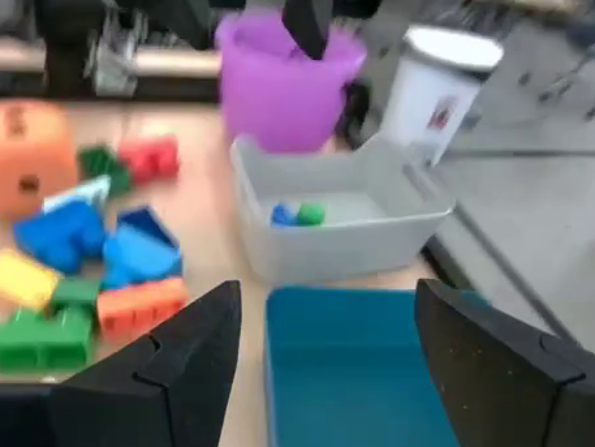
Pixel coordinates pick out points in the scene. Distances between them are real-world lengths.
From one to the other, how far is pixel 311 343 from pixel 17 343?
21.3 cm

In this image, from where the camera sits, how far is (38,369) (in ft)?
0.949

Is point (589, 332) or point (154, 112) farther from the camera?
point (589, 332)

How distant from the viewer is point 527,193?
7.484 ft

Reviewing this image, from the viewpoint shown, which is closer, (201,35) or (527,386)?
(527,386)

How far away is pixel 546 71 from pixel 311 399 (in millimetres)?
4337

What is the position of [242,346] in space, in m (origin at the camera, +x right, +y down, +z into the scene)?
(-0.045, 0.099, 0.340)

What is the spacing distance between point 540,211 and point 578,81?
214.8cm

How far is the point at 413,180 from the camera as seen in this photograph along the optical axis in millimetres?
445

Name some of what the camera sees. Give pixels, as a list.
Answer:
- clear bin [336,228]

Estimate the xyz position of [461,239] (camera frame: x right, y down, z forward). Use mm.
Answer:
(726, 70, 1887)

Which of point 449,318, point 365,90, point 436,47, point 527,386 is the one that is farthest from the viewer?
point 436,47

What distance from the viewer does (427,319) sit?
0.098 meters

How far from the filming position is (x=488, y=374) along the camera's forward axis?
0.073m

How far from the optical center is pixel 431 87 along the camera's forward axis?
1915 mm

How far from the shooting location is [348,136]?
59.2 centimetres

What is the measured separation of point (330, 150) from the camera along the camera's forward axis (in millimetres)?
580

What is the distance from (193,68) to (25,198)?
37.3 centimetres
